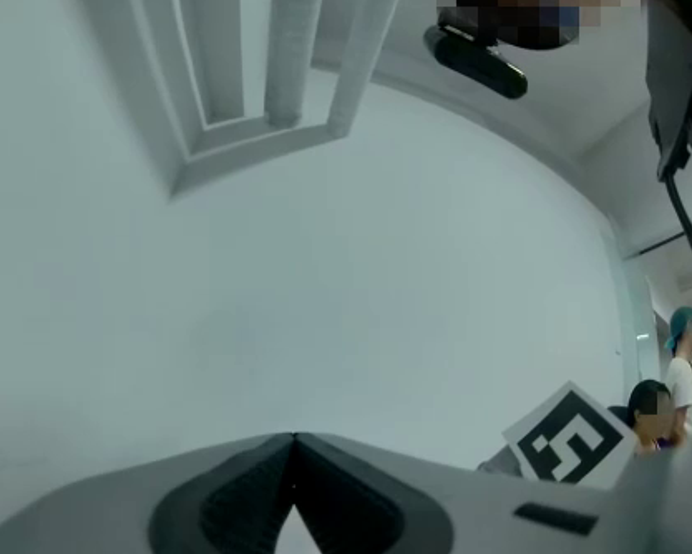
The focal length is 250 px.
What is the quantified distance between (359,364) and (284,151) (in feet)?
2.386

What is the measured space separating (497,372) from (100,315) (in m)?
1.126

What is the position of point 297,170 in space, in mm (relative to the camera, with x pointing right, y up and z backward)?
(-148, 357, -800)

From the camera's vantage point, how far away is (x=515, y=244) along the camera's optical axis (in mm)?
1010

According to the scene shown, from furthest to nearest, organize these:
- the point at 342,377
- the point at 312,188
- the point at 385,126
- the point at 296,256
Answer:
the point at 385,126 → the point at 312,188 → the point at 296,256 → the point at 342,377

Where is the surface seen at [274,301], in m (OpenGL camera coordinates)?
(-0.180, -0.059, -0.615)

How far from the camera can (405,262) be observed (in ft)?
2.572

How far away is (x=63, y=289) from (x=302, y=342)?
1.738 ft

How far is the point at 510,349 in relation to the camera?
80.7cm

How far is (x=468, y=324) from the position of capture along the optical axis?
0.779 metres

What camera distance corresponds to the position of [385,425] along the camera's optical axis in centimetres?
58.5

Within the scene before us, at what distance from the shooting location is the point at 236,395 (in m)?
0.501

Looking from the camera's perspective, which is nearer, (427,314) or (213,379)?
(213,379)

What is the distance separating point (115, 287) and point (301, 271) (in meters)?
0.475

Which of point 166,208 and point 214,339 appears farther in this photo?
point 166,208

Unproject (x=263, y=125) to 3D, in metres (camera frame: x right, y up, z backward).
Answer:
(-0.283, 0.576, -0.844)

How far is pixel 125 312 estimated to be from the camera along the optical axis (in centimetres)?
47.5

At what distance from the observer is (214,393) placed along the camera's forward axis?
1.595 feet

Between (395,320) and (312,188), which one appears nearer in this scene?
(395,320)

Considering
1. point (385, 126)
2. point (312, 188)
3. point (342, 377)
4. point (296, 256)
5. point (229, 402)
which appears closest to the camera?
point (229, 402)

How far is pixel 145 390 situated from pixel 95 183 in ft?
1.567

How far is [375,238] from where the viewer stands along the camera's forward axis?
78.4 cm

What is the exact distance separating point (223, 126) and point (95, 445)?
108.0 cm
